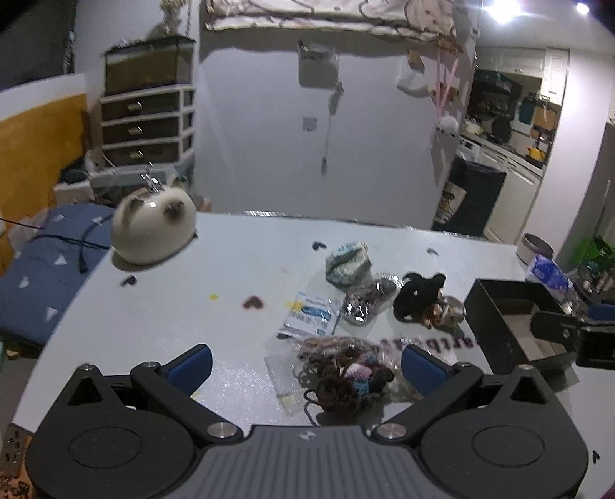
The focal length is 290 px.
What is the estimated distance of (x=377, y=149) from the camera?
3.635 feet

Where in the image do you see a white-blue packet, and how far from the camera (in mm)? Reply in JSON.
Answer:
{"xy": [309, 313], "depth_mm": 400}

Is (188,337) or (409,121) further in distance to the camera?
(409,121)

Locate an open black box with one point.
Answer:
(511, 326)

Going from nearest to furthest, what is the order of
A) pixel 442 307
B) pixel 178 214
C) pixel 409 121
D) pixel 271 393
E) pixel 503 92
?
pixel 271 393, pixel 442 307, pixel 178 214, pixel 409 121, pixel 503 92

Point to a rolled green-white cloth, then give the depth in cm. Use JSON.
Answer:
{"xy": [348, 263], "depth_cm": 46.0}

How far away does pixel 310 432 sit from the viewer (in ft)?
0.199

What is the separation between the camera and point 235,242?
53.9 centimetres

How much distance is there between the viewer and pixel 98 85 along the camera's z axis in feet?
2.572

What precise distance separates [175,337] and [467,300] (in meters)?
0.461

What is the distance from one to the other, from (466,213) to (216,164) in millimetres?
1282

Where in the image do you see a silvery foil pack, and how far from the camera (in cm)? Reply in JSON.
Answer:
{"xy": [367, 301], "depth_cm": 41.4}

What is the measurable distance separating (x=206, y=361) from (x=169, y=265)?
391 mm

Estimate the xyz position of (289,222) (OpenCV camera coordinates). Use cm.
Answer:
(-3.9, -12.8, 62.2)

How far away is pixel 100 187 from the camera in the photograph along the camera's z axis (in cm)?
80.8

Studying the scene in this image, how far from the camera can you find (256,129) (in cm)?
104.1

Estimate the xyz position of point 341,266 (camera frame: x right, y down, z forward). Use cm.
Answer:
(5.5, -2.2, 46.0)

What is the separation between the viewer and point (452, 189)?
1277 mm

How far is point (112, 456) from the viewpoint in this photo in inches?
1.66

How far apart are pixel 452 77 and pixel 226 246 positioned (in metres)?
1.149

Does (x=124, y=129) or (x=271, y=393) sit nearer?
(x=271, y=393)

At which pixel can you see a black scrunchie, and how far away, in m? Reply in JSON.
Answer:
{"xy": [417, 296], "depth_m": 0.415}

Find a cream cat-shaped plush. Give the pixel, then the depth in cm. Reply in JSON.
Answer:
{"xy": [152, 227], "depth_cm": 42.2}
